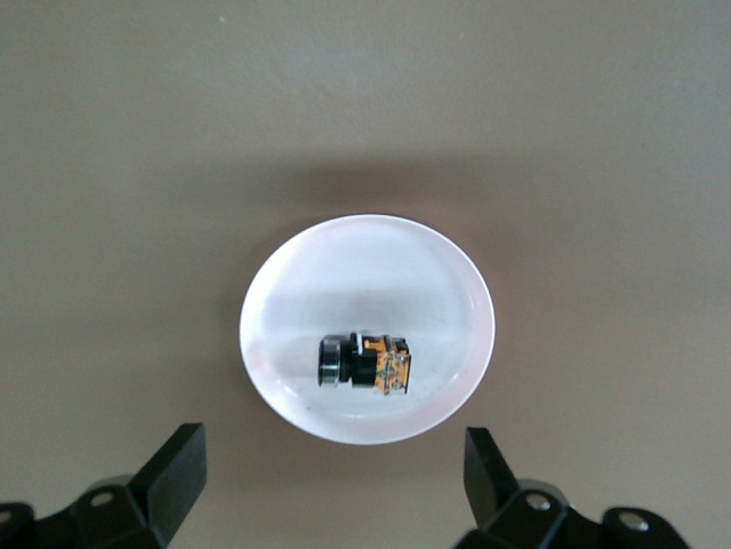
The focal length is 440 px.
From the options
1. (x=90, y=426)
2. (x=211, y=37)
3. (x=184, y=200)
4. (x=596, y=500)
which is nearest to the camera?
(x=211, y=37)

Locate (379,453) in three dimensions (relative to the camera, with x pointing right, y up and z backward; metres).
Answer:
(0.010, -0.151, -0.376)

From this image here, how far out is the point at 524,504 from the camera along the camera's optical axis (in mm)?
103

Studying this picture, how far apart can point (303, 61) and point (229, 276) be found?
0.154 meters

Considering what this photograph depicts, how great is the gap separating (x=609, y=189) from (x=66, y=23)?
0.368 m

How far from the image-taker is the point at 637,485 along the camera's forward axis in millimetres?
400

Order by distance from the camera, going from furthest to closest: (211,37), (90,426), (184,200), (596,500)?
(596,500)
(90,426)
(184,200)
(211,37)

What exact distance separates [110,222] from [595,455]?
43.5cm

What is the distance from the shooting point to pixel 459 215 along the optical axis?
314 millimetres

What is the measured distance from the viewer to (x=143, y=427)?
35.7cm

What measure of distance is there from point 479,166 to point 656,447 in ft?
0.988

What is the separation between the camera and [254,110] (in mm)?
285

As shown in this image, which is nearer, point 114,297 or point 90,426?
point 114,297

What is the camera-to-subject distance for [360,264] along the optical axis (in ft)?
1.053

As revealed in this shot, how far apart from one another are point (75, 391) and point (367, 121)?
304 mm

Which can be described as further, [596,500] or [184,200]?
[596,500]

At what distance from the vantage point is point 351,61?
27.9 cm

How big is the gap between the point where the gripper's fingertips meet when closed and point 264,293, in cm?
17.2

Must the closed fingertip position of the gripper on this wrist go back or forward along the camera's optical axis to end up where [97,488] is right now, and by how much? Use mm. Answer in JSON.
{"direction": "back", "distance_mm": 56}

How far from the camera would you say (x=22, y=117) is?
28.0 cm

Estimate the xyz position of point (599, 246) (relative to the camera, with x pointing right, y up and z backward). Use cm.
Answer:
(17.1, 2.2, -32.6)

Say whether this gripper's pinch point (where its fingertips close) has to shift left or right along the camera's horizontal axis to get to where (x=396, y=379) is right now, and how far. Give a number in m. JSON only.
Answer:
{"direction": "right", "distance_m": 0.032}

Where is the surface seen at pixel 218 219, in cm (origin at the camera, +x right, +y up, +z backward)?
(-10.4, 4.0, -30.7)

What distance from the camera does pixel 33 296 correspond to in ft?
1.044

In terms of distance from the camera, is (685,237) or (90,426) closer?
(685,237)

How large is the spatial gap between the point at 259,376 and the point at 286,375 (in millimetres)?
22

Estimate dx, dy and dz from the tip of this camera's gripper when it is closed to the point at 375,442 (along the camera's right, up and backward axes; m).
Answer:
(0.016, -0.072, -0.188)
